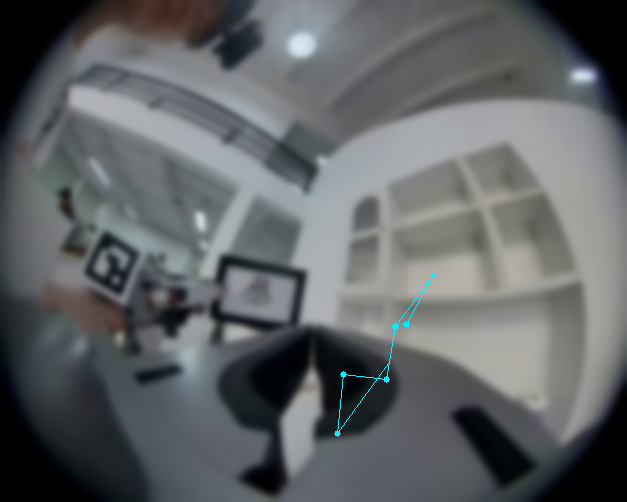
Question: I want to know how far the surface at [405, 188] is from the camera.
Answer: 29.2 inches

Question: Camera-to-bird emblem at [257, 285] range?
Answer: 9.1 inches

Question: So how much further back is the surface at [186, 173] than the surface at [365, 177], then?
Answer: 20.7 inches

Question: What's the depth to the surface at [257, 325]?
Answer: 8.5 inches

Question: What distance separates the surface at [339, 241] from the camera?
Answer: 51.9 inches

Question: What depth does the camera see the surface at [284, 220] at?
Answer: 91.0 inches

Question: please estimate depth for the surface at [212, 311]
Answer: 7.9 inches

